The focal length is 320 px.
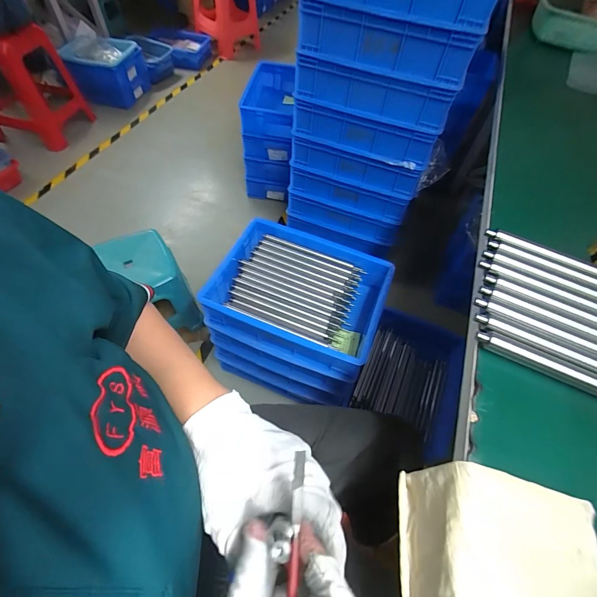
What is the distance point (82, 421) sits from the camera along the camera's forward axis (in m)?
0.162

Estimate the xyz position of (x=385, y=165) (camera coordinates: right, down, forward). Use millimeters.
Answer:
(242, -373, 907)

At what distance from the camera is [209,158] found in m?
1.780

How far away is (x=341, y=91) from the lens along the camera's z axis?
805mm

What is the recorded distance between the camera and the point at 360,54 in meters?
0.720

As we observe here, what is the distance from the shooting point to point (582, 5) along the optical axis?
728 mm

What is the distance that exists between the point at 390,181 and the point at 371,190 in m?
0.064

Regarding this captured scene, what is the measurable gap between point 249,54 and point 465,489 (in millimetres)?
2881

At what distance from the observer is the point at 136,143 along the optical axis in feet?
5.552

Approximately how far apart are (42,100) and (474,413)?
2215mm

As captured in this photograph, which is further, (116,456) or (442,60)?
(442,60)

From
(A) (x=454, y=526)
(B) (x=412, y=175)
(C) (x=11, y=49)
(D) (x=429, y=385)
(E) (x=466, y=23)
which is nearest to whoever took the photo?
(A) (x=454, y=526)

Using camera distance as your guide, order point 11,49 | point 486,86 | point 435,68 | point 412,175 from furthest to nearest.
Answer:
point 11,49 → point 486,86 → point 412,175 → point 435,68

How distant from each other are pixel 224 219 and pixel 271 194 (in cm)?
24.2

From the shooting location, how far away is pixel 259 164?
4.519ft

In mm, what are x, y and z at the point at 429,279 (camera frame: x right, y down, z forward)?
(467, -67, 1155)

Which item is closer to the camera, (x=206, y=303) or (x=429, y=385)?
(x=206, y=303)

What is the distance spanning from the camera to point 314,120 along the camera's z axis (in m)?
0.889

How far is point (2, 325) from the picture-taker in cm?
14.9

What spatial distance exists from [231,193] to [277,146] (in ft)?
1.265

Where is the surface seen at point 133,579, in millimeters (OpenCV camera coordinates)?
(-82, 140, 162)

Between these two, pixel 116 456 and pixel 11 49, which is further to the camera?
pixel 11 49

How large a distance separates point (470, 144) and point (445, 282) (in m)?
0.680
